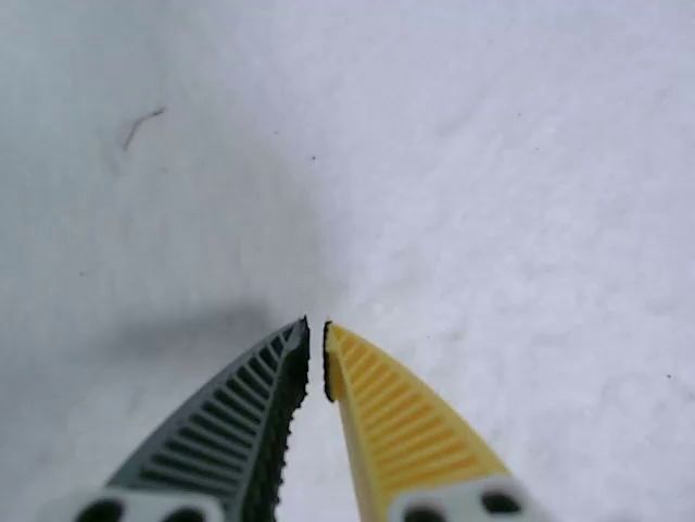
Prompt: I'd like to know the distance between the point at (621, 85) and the point at (487, 153). [inches] Number only.
Response: 2.4

Prompt: I'd like to know the distance between the point at (647, 449) and the point at (377, 223). [inches] Number only.
Response: 4.5

Prompt: I'd like to know the distance between the point at (171, 178) and the point at (5, 432). [inches] Number only.
Response: 3.0

Prompt: For this image, determine the depth of the point at (621, 85). [inches] Number only.
Response: 6.9

Prompt: Does the point at (171, 178) fall at a range of less than 10 inches from the camera? Return a boolean.
Response: true

Prompt: How much more distant than the point at (33, 225) is the point at (487, 153)? [inches] Number only.
Response: 1.2

